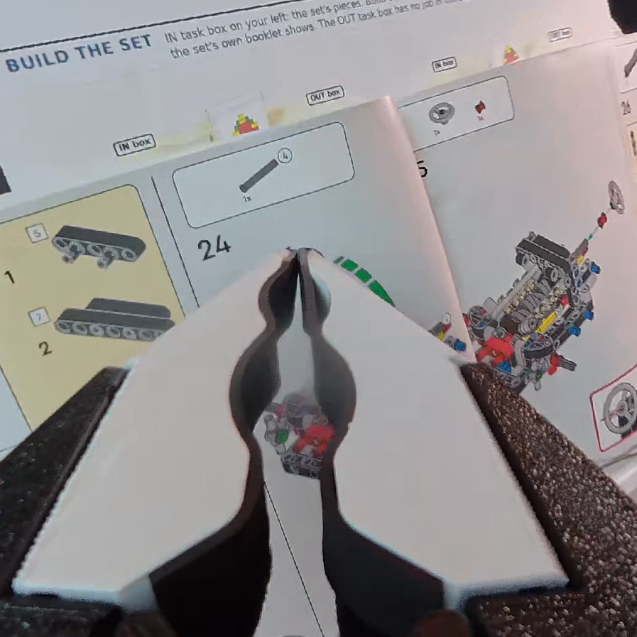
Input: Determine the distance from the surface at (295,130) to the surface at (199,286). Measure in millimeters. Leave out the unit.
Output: 57
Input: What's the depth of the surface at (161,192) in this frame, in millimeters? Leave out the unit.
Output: 171
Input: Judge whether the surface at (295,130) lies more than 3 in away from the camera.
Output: Yes
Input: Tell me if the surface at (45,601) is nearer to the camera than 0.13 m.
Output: Yes
